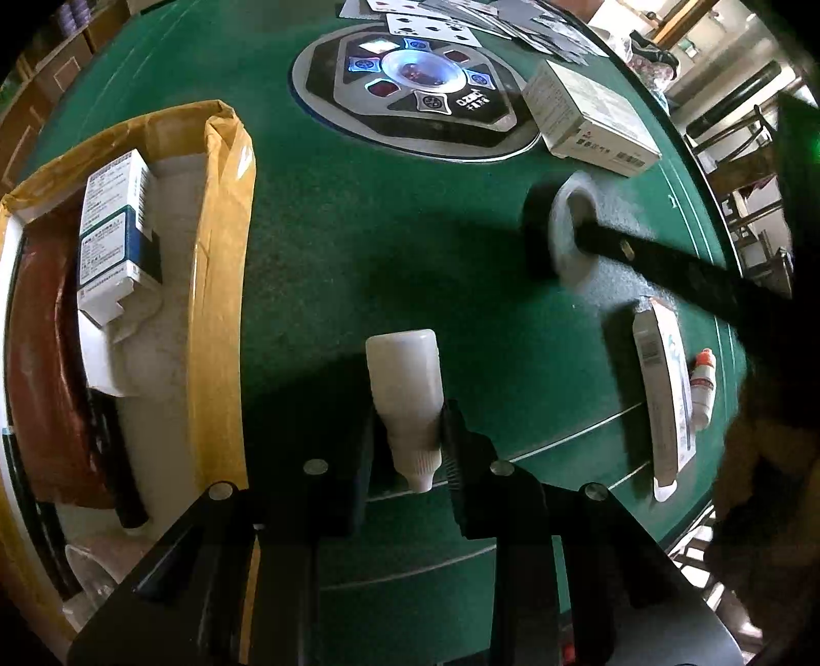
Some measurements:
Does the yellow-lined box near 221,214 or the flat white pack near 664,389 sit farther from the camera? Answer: the flat white pack
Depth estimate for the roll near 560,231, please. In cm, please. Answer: around 12.7 centimetres
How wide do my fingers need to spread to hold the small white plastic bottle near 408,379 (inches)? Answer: around 0.9 inches
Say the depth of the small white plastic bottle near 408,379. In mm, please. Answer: around 107 millimetres
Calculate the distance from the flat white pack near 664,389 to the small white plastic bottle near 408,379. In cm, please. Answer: around 17.2 centimetres
